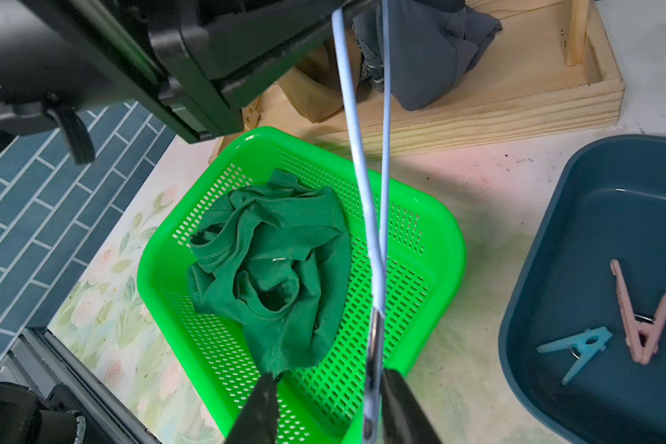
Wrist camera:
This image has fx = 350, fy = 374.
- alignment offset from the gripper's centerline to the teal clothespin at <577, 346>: 0.214m to the right; 0.154m down
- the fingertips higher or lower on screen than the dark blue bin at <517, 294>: lower
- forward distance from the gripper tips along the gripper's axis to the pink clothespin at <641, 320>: 0.151m
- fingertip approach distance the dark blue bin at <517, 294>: 0.151m
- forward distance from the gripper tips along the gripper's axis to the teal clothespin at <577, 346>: 0.144m
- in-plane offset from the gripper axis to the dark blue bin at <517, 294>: 0.156m to the right; 0.108m down
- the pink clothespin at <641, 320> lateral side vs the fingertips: right
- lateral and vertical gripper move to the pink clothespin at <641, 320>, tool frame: 0.265m to the right; 0.133m down
